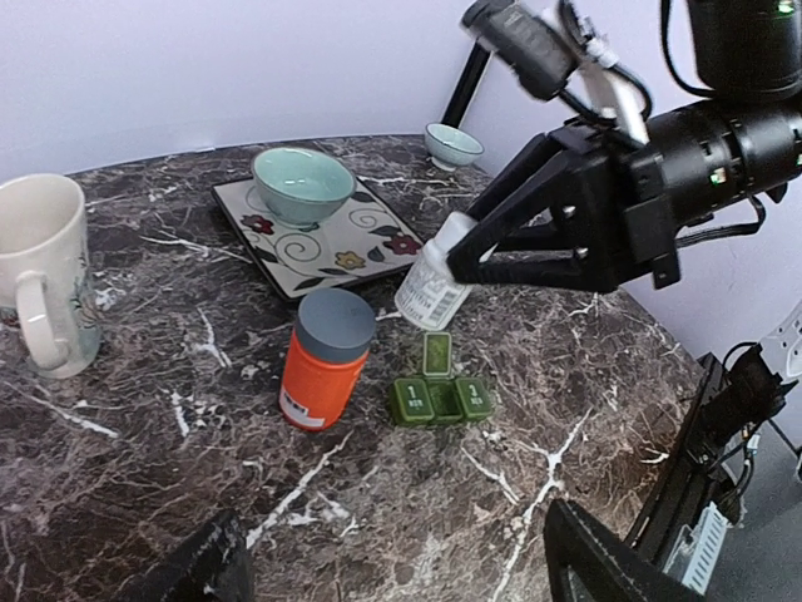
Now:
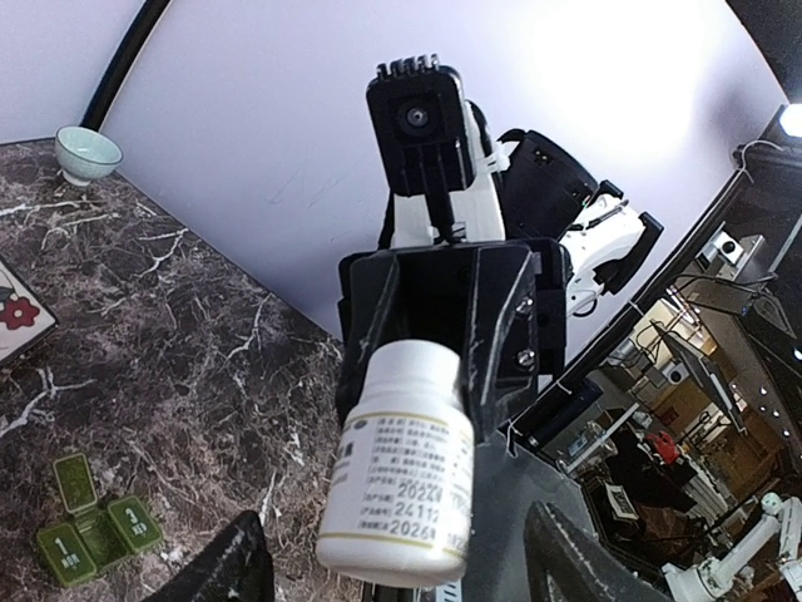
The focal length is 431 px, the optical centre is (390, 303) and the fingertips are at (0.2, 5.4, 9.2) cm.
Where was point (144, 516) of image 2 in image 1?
[483, 394]
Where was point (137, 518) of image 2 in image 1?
[477, 393]
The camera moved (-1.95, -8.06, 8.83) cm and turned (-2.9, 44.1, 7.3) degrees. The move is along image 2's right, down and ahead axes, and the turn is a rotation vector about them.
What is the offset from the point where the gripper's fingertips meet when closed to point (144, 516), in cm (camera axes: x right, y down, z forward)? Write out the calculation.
Match in image 1: (483, 394)
Lens distortion: too large to triangulate
Depth ~ 24.5 cm
Right of the camera ~ -17.4 cm
Down from the camera ~ 15.1 cm
From the fingertips = (right, down, depth) - fingertips = (-17.4, 15.1, 24.5) - (0.2, 5.4, 9.2) = (-17.6, 9.7, 15.3) cm
If I closed now, would that point be between the fingertips? no
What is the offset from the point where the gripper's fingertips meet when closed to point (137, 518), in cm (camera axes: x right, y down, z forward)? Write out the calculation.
Match in image 1: (477, 393)
Lens distortion: too large to triangulate
Depth ~ 23.8 cm
Right of the camera ~ -17.6 cm
Down from the camera ~ 15.0 cm
From the fingertips = (right, down, depth) - fingertips = (-17.6, 15.0, 23.8) - (0.2, 5.4, 9.2) = (-17.8, 9.6, 14.6) cm
If I closed now, would that point be between the fingertips? no
